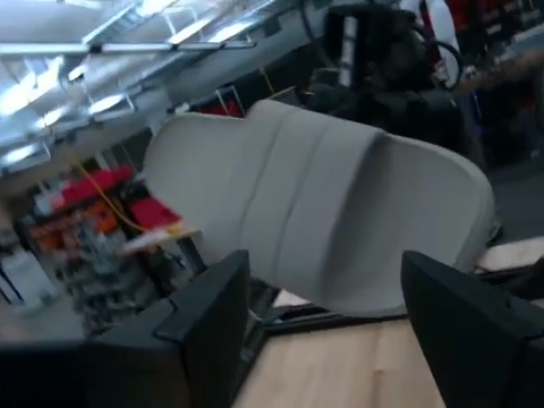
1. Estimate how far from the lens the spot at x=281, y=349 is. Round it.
Around 0.7 meters
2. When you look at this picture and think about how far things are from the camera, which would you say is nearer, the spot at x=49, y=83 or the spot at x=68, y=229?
The spot at x=68, y=229
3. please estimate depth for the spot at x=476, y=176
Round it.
Around 0.2 meters
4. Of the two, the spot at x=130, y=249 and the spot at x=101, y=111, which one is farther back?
The spot at x=101, y=111
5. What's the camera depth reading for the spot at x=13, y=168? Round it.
Around 4.8 meters
